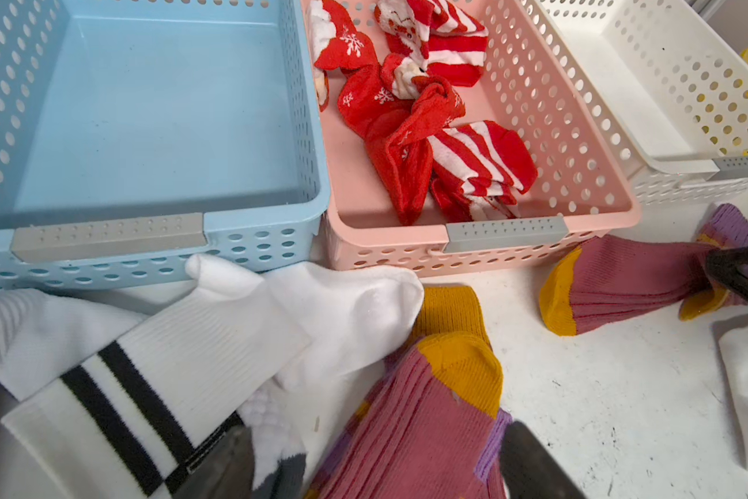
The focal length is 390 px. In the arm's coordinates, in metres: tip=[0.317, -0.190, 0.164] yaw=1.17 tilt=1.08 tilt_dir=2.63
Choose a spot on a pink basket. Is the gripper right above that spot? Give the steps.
Pink basket: pixel (527, 94)
Spot straight below the gripper: (321, 476)
Offset right in the image ~ 0.166 m
Offset up in the image ~ 0.280 m
Image right, in the arm's axes = (cos(yaw), sin(yaw)) = (cos(1.17), sin(1.17)) = (0.390, 0.921)
Image up, in the arm's axes = (-sin(yaw), cos(yaw)) = (-0.921, 0.390)
Move = offset right * image right + offset up * image up = 0.166 * (0.390, 0.921) + 0.280 * (-0.921, 0.390) = (-0.193, 0.262) m
Target = tip + move = (0.317, -0.190) + (-0.193, 0.262) = (0.124, 0.072) m
Distance to move = sqrt((-0.193)**2 + 0.262**2) = 0.325 m
Lined up (within 0.02 m)? 0.325 >= 0.02, so no
